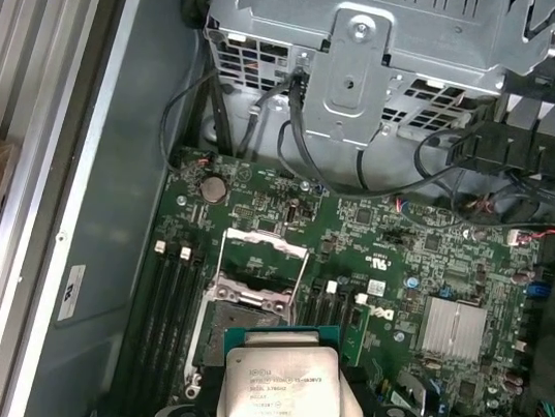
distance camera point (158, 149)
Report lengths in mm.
303 mm
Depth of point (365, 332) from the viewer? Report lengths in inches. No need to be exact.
13 in
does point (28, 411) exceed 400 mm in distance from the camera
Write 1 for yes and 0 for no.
0
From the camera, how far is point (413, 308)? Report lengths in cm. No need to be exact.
33 cm
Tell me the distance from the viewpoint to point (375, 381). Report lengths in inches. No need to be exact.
13 in
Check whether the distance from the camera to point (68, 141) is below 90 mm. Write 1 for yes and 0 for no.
0
